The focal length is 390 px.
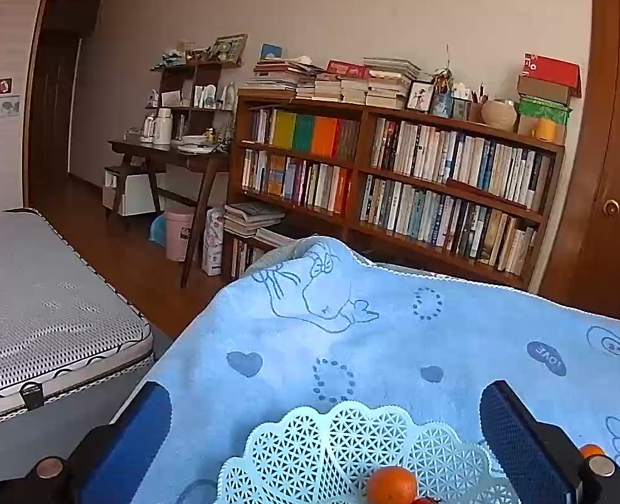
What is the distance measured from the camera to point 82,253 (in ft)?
7.86

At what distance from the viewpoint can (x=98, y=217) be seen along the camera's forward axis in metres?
3.12

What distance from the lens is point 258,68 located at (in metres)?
1.91

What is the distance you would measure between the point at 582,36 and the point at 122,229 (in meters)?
3.25

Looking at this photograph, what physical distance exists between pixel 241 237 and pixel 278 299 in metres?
1.70

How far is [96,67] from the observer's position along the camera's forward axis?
12.766 feet

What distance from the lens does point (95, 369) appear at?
2.867ft

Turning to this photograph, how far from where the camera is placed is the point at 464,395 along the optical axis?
1.280ft

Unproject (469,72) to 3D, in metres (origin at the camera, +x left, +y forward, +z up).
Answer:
(-0.690, 1.472, 0.803)

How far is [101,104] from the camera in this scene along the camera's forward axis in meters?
3.84

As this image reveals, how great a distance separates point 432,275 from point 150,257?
89.09 inches

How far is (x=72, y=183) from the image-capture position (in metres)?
4.26

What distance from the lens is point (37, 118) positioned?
412.7 cm

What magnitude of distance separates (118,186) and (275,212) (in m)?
1.57

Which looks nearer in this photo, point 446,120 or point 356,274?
point 356,274

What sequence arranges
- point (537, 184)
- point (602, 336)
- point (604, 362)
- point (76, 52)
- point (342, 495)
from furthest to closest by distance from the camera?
1. point (76, 52)
2. point (537, 184)
3. point (602, 336)
4. point (604, 362)
5. point (342, 495)

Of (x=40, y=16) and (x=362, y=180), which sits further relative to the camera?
(x=40, y=16)

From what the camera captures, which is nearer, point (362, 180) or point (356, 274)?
point (356, 274)

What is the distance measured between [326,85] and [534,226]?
1085 mm

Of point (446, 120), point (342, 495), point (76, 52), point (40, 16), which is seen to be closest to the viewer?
point (342, 495)

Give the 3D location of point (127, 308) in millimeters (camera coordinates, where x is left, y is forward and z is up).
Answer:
(576, 1120, -171)

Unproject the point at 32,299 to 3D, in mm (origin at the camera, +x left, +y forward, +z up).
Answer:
(907, 1019, -138)

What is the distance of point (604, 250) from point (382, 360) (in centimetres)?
137.3
